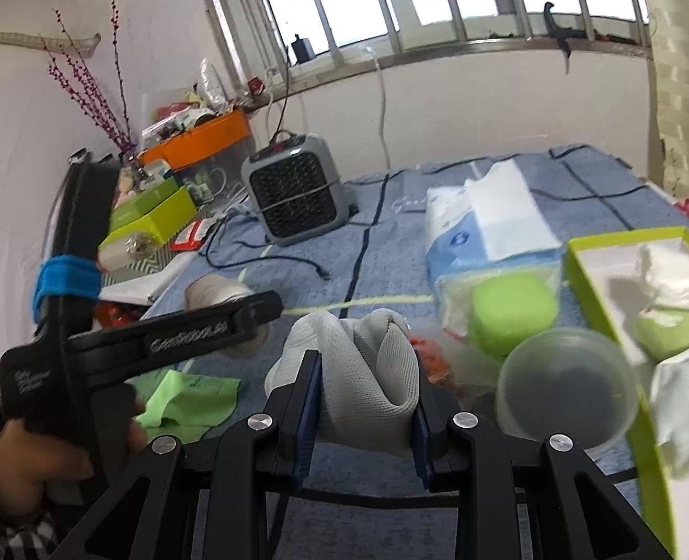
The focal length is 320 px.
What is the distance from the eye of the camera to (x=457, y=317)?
0.195 meters

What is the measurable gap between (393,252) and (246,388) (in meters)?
0.196

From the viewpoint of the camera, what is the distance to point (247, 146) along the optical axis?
780mm

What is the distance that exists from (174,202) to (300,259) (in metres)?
0.438

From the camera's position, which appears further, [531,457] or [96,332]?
[96,332]

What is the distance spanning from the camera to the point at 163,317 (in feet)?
0.370

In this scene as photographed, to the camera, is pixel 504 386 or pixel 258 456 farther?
pixel 504 386

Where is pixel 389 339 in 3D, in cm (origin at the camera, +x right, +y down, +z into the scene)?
(1.4, 1.9, 10.1)

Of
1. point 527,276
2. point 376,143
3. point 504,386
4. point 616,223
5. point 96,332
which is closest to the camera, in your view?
point 96,332

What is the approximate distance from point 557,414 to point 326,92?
29.02 inches

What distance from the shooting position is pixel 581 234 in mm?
264

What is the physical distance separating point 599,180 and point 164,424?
0.587 meters

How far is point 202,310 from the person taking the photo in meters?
0.124

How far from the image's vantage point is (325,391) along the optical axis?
0.329 feet

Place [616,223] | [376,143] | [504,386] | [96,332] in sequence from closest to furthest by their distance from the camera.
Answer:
[96,332]
[504,386]
[616,223]
[376,143]

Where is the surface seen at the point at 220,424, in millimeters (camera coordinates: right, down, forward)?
(-96, 110, 217)

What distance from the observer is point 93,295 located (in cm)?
10.3

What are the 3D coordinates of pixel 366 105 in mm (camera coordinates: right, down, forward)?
(45, -382, 634)

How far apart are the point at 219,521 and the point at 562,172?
527mm

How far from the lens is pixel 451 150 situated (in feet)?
2.050

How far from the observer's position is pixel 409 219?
37.6 cm

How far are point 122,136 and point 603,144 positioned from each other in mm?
1264

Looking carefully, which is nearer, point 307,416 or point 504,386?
point 307,416
